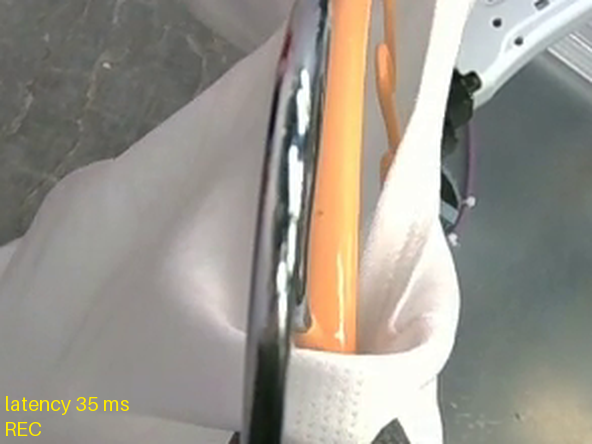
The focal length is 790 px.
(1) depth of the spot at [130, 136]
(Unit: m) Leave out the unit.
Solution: 0.585
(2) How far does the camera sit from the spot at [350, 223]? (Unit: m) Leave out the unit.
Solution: 0.143
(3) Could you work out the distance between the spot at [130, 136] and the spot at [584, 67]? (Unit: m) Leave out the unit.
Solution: 0.485
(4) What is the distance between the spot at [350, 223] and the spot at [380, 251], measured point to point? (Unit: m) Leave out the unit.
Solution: 0.009
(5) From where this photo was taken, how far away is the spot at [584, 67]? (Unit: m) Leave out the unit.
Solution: 0.815
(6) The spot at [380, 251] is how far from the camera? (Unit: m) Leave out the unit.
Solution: 0.147
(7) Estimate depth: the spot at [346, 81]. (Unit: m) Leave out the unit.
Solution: 0.158
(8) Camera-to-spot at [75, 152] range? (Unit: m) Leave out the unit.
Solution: 0.564
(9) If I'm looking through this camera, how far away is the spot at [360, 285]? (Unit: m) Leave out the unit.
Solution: 0.141
